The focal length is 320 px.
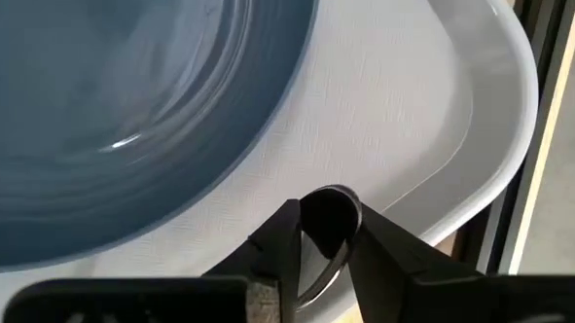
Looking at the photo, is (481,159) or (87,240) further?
(481,159)

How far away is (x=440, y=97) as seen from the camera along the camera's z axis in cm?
16.4

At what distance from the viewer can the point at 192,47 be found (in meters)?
0.149

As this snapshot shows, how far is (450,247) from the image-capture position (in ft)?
0.559

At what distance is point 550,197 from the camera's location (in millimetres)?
172

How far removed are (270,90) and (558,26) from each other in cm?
15.3

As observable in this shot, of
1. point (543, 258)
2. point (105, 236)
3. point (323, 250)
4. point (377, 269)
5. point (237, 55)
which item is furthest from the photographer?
point (543, 258)

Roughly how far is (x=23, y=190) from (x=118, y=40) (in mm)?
78

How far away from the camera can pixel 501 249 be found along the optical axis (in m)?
0.167

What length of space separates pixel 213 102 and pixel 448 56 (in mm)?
124

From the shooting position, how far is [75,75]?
0.472 ft

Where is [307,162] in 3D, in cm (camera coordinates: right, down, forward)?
(1.1, 0.1, 16.0)

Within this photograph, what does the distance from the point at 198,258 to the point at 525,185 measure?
0.568 ft

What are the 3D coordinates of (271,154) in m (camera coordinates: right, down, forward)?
(-0.008, -0.004, 0.158)

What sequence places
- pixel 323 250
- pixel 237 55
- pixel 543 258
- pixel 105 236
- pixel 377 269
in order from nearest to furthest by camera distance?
pixel 377 269 → pixel 323 250 → pixel 105 236 → pixel 237 55 → pixel 543 258

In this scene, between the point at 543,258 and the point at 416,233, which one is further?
the point at 543,258

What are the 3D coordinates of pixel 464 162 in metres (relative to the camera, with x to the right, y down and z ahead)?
(0.093, 0.001, 0.162)

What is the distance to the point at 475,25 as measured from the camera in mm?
152

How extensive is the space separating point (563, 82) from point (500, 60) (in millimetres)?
39

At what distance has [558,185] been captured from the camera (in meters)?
0.174

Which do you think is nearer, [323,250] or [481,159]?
[323,250]

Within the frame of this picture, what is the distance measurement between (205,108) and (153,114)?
0.026 meters

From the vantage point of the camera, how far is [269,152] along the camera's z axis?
6.22 inches
